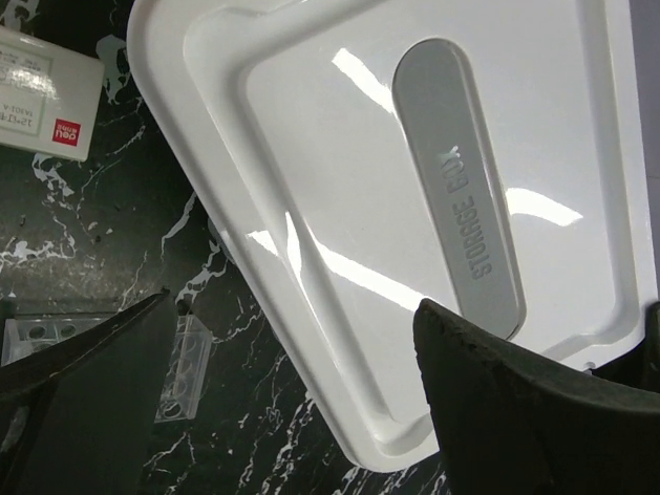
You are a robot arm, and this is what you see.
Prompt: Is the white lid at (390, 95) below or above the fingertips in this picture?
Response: above

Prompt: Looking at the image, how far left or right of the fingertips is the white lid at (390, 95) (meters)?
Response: right by 0.04 meters

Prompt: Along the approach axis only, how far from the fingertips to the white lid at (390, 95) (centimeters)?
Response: about 11 centimeters

